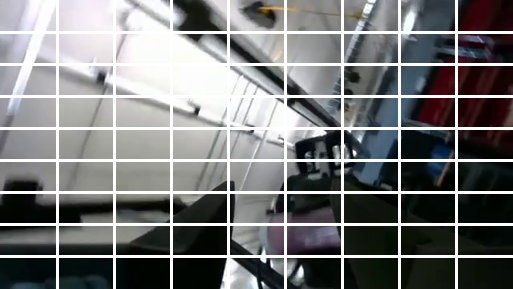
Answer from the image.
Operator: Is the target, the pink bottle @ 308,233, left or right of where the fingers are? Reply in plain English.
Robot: The side of the gripper that the pink bottle @ 308,233 is on is the right.
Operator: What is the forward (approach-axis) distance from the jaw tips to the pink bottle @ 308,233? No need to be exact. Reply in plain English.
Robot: Depth-wise, along the approach, the pink bottle @ 308,233 lies in front of the fingers by 4 centimeters.
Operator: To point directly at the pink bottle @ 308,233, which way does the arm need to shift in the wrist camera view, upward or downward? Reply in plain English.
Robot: In the gripper's camera frame, the direction toward the pink bottle @ 308,233 is down.
